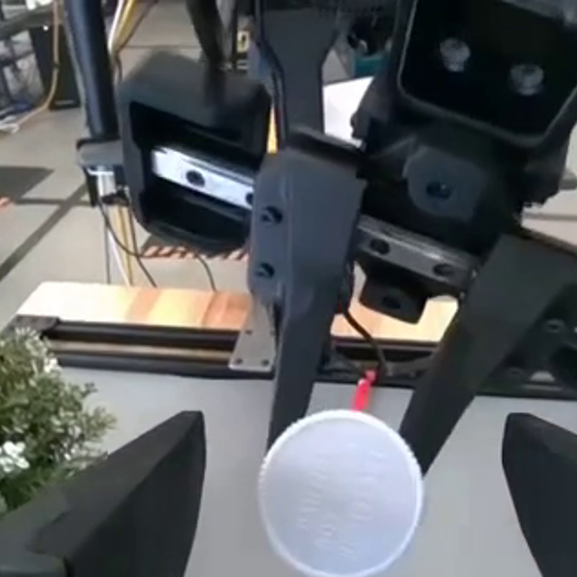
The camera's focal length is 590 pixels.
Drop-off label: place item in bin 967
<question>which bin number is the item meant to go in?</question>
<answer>Bin 967</answer>
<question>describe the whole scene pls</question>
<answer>Dark gripper fingers on a metal rail hold an item with a round white top over a grey surface. A green plant with small white flowers sits at the left edge, and dark rails and a strip of light wood run behind. Further back there's a pale floor with cables and equipment.</answer>
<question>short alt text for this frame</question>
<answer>Robot gripper holding a white-lidded item</answer>
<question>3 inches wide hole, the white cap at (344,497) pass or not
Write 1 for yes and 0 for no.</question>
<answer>1</answer>
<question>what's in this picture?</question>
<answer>A black robot gripper holds something with a round white lid above a grey tabletop, with a leafy plant at the left.</answer>
